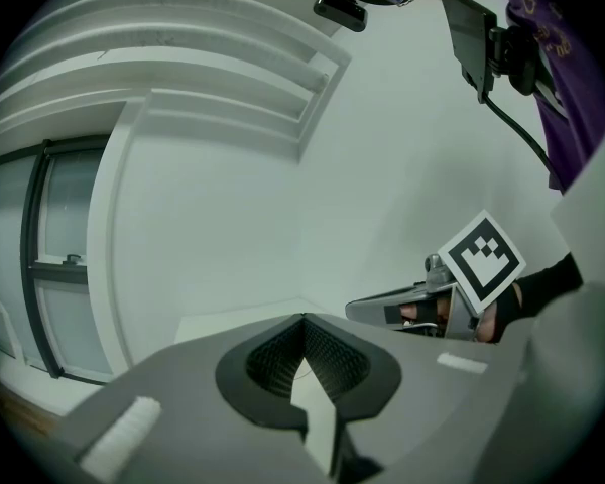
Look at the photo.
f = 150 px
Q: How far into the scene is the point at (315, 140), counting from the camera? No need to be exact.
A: Approx. 747 mm
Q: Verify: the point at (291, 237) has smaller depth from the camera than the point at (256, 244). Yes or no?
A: No
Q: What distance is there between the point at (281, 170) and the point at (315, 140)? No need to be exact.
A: Approx. 251 mm
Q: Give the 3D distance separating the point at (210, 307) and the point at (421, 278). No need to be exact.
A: Approx. 794 mm
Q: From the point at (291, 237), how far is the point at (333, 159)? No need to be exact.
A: Approx. 445 mm
